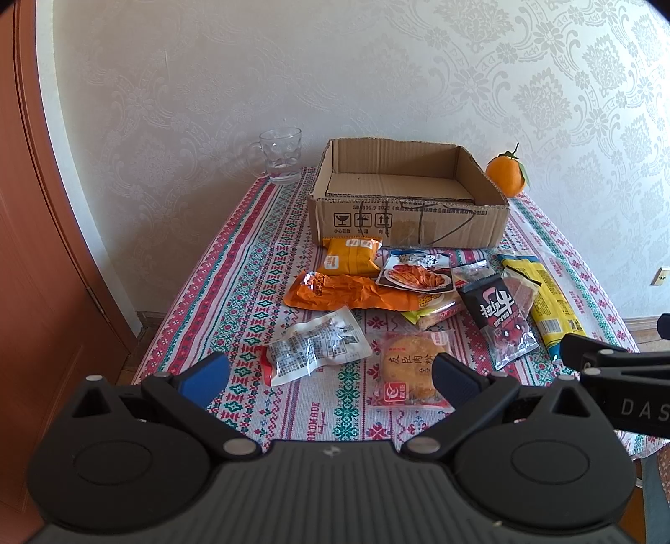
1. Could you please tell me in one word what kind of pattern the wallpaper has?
Floral
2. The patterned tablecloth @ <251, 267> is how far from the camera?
It's 39.2 centimetres away.
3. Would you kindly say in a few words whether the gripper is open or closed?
It is open
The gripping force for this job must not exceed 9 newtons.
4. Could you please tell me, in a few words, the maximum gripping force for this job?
9 newtons
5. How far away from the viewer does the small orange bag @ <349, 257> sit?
I'd estimate 34.2 centimetres.
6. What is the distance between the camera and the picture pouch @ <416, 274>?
Around 32.6 centimetres.
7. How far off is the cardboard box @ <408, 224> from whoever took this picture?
Its depth is about 36.8 centimetres.
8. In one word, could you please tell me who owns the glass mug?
Unknown
